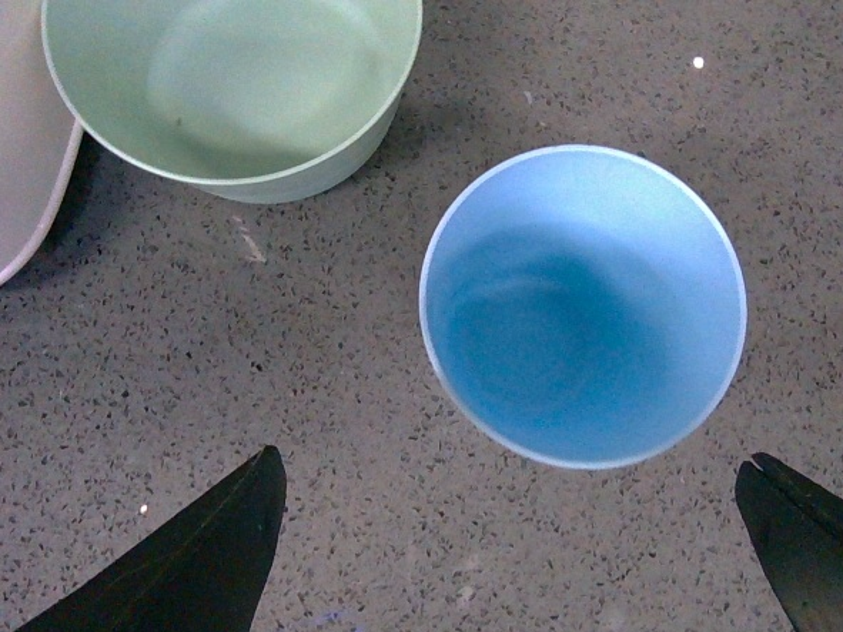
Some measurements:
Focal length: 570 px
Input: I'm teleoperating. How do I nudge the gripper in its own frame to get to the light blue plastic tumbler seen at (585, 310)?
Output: right 40 mm / down 24 mm / forward 114 mm
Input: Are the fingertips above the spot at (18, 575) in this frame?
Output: yes
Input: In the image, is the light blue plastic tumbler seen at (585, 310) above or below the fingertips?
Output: above
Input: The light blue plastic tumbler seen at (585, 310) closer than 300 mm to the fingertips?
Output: yes
